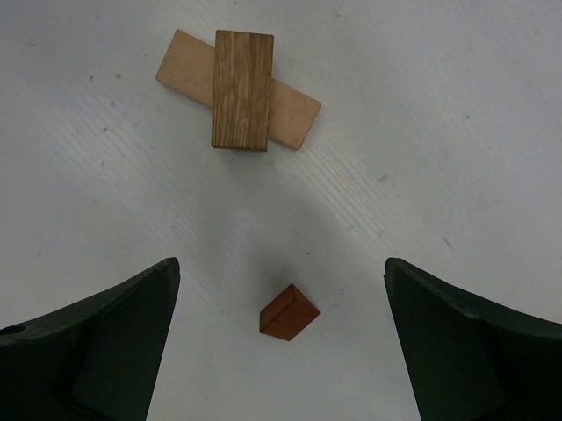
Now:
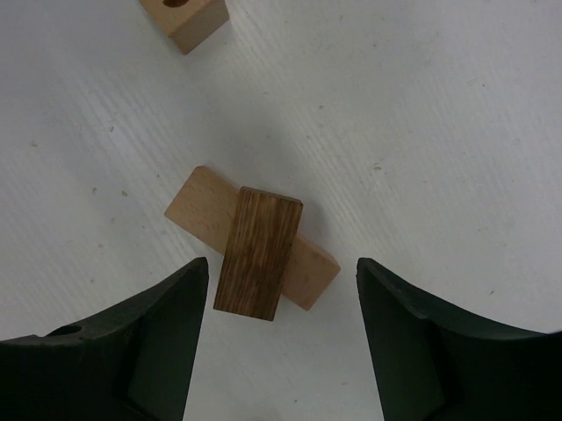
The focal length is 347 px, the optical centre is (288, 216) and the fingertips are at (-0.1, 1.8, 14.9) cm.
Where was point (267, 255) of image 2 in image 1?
[250, 86]
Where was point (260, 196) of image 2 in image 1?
[234, 33]
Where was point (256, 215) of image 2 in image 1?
[234, 50]
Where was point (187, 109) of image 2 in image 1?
out of view
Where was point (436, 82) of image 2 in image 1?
out of view
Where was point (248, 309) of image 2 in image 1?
[242, 139]
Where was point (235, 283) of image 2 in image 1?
[227, 117]
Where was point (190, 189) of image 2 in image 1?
[174, 50]
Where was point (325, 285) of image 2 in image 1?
[309, 122]
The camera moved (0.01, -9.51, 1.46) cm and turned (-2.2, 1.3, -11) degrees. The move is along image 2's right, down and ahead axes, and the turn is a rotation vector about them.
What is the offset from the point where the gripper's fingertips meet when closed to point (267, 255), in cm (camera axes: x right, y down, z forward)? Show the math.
In image 1: (250, 86)
Lens distortion: small
Without the rotation = (250, 86) rotated by (2.2, -1.3, 11) degrees = (269, 65)
Shift in y = 65 - 255 = -190 px
Pixels from centre = 65 - 216 = -151 px
Depth = (focal length * move down - pixels from centre * move ahead) / shift = (347 * (-9.51) - (-151) * 1.46) / (-190) = (-3299.97 - (-220.46)) / (-190) = -3079.51 / (-190) = 16.2 cm
Right of the camera = (x - centre x) * depth / focal length = (267 - 288) * 16.2 / 347 = -1.0 cm
Down from the camera = (y - centre y) * depth / focal length = (255 - 216) * 16.2 / 347 = 1.8 cm
Offset = (right, down, depth) - fingertips = (-1.0, 1.8, 16.2) - (-0.1, 1.8, 14.9) = (-0.9, 0.0, 1.3) cm
Between the fingers? maybe
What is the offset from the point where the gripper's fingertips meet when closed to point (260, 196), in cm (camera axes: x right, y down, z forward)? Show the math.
In image 1: (234, 33)
Lens distortion: small
Without the rotation = (234, 33) rotated by (2.2, -1.3, 11) degrees = (263, 7)
Shift in y = 7 - 196 = -189 px
Pixels from centre = 7 - 216 = -209 px
Depth = (focal length * move down - pixels from centre * move ahead) / shift = (347 * (-9.51) - (-209) * 1.46) / (-189) = (-3299.97 - (-305.14)) / (-189) = -2994.83 / (-189) = 15.8 cm
Right of the camera = (x - centre x) * depth / focal length = (260 - 288) * 15.8 / 347 = -1.3 cm
Down from the camera = (y - centre y) * depth / focal length = (196 - 216) * 15.8 / 347 = -0.9 cm
Offset = (right, down, depth) - fingertips = (-1.3, -0.9, 15.8) - (-0.1, 1.8, 14.9) = (-1.2, -2.7, 0.9) cm
Between the fingers? no
